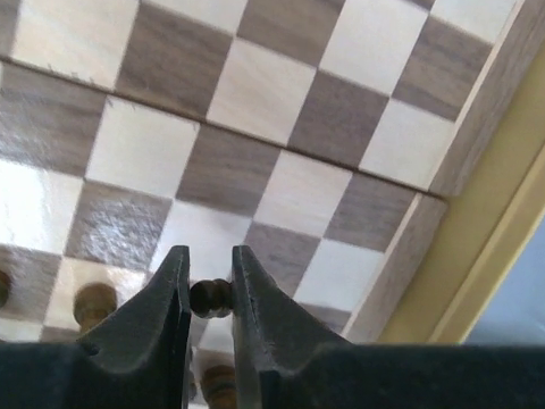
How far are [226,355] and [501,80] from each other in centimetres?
15.1

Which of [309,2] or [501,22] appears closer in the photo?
[309,2]

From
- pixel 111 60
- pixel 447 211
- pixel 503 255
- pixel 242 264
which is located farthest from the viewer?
pixel 447 211

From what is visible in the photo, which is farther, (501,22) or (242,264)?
(501,22)

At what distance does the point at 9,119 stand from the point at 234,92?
70 mm

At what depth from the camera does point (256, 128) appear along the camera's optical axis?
16.7 cm

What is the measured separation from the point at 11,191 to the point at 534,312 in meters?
0.28

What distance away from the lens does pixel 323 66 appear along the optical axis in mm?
166

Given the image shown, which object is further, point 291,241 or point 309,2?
point 291,241

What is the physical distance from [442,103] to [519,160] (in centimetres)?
3.6

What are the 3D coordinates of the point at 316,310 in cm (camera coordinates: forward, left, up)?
(21.0, -1.8, -4.4)

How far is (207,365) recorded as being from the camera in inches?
8.02

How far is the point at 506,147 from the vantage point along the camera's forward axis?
19.9 cm

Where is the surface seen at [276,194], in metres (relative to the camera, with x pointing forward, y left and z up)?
(0.180, -0.001, 0.003)

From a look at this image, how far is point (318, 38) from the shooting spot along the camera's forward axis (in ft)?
0.53

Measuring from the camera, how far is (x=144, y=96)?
15.0 centimetres

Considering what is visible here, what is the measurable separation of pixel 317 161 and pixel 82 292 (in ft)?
0.32

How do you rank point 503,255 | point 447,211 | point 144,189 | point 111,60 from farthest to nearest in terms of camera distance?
point 447,211 > point 503,255 > point 144,189 > point 111,60

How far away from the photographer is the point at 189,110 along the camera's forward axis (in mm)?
157

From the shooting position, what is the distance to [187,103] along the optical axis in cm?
15.6

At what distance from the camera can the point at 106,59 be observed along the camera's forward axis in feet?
0.47

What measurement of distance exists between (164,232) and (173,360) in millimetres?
104

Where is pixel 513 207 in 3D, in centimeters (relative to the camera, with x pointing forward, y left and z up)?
(19.1, -8.8, -0.1)
